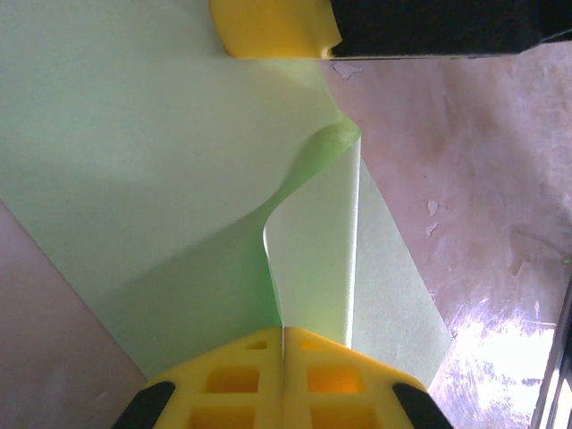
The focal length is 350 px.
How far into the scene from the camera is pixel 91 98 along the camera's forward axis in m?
0.077

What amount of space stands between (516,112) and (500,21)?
0.217 metres

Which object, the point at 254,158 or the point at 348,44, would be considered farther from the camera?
the point at 254,158

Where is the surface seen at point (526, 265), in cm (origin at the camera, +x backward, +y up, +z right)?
(-21.9, -3.0, 15.5)

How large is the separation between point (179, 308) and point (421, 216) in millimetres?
111

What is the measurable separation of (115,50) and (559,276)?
31.1 centimetres

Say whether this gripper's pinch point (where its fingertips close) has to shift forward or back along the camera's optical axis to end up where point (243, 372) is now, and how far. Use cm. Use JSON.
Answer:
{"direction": "back", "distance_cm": 2.2}

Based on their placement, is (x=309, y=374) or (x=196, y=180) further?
(x=196, y=180)

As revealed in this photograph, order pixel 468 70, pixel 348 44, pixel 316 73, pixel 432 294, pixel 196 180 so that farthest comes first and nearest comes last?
pixel 468 70
pixel 432 294
pixel 316 73
pixel 196 180
pixel 348 44

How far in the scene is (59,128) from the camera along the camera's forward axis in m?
0.073

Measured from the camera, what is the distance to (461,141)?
0.600 feet

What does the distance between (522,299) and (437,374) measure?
4.02 inches

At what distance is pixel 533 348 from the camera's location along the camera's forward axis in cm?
21.2

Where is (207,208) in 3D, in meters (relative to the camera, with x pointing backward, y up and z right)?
(-0.091, 0.002, -0.019)

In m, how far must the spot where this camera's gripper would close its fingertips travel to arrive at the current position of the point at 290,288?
0.018

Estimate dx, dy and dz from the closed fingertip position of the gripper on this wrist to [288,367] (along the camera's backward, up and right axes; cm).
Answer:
(2.5, 0.5, 0.1)

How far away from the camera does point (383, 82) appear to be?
14.5 centimetres

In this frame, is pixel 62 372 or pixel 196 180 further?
pixel 196 180

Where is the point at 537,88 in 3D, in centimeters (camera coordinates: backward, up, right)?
(-27.2, 10.1, 20.1)

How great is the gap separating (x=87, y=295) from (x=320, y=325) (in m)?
0.068

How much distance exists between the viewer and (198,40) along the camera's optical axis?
0.311 feet

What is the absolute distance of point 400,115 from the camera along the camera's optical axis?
0.151 m

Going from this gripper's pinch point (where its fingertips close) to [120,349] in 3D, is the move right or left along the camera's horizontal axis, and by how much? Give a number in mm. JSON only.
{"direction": "left", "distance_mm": 35}

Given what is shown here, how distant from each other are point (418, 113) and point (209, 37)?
104mm

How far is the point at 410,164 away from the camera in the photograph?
0.151m

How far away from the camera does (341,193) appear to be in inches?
4.84

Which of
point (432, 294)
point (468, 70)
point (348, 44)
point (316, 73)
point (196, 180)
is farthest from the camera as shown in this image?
point (468, 70)
